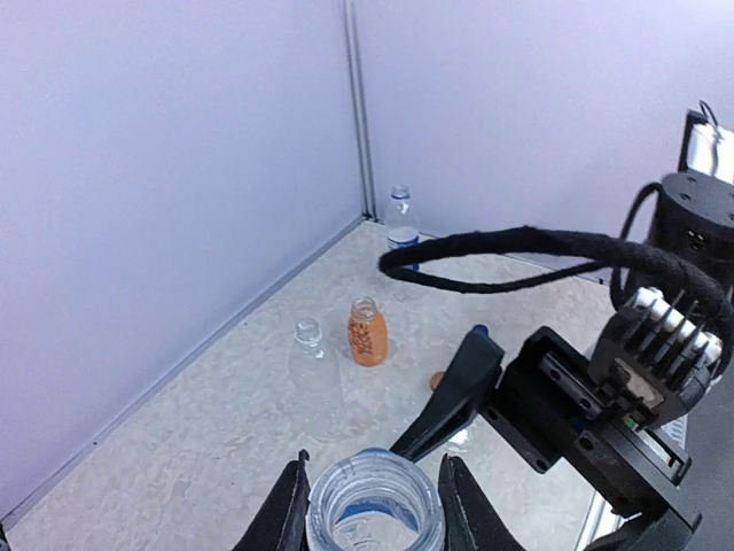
(1) At what distance from the camera does point (156, 402) appear (m)? Leave out the unit.
Solution: 0.633
(2) Find the depth of point (651, 343). Report lengths in m. Leave out the unit.
Solution: 0.087
(3) Going by depth from the camera, is point (110, 338) the nearer one relative to point (494, 483)?
Solution: nope
(4) Tell me the distance between the camera and point (359, 140). Report lengths in m. Leave out the unit.
Solution: 1.018
(5) Length of the straight line joining point (110, 338) and point (156, 402) (m)? Leave out the unit.
Solution: 0.141
(6) Would you say point (574, 78) sits under 1 m away from the camera?
Solution: yep
